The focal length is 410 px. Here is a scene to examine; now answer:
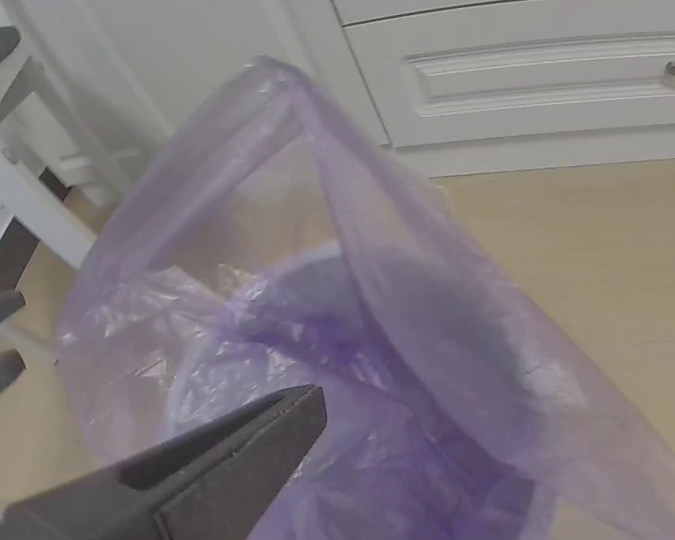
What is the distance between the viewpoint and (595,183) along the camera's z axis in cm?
45.4

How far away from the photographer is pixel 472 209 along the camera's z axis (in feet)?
1.727

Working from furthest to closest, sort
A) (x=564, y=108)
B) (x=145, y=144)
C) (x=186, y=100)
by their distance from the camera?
(x=145, y=144) → (x=186, y=100) → (x=564, y=108)

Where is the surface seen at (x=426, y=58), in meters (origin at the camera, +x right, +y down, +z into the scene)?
(0.083, -0.225, 0.398)

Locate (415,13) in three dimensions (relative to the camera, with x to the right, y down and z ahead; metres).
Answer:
(0.062, -0.250, 0.354)

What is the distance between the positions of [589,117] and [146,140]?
674mm

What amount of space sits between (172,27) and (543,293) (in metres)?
0.543

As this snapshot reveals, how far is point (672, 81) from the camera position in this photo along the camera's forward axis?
30.7cm

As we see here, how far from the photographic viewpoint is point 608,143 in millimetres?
423

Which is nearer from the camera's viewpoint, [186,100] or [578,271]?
[578,271]

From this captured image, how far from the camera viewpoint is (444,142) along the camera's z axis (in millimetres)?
512

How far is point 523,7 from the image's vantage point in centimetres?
30.7

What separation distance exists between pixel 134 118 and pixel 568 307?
678mm

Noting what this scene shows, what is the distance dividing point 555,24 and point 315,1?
9.79 inches

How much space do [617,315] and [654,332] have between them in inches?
1.76

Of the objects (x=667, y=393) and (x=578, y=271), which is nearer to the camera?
(x=667, y=393)

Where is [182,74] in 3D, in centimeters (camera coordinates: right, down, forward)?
(-22.1, -24.2, 52.5)

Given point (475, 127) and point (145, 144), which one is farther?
point (145, 144)

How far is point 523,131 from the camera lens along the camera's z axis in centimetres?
44.1

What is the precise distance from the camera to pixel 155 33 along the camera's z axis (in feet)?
1.564

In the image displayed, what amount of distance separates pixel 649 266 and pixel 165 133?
713mm

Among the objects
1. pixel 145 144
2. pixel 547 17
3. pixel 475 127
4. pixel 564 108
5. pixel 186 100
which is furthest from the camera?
pixel 145 144

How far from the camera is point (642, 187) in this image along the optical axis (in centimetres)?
41.8
